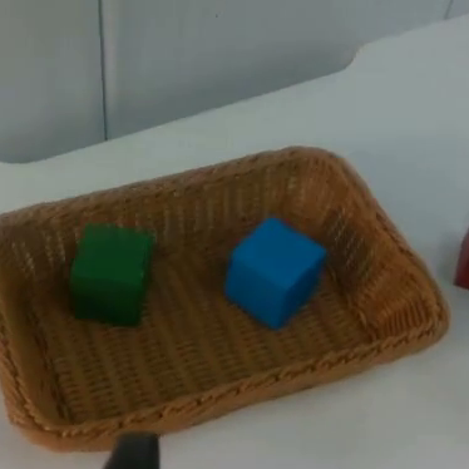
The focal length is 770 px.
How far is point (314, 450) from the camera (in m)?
0.511
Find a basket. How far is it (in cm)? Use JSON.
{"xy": [84, 383], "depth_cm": 52.5}
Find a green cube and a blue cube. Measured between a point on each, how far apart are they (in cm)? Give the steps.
Green cube: at (109, 276), depth ≈ 51.9 cm
Blue cube: at (276, 263), depth ≈ 53.2 cm
Gap across the image ≈ 11.5 cm
Depth gap = 53.2 - 51.9 = 1.3 cm
Straight-line distance = √(gap across the image² + depth gap²) = √(11.5² + 1.3²) = 11.6 cm
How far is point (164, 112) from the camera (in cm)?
75.2
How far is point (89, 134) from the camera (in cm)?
72.8
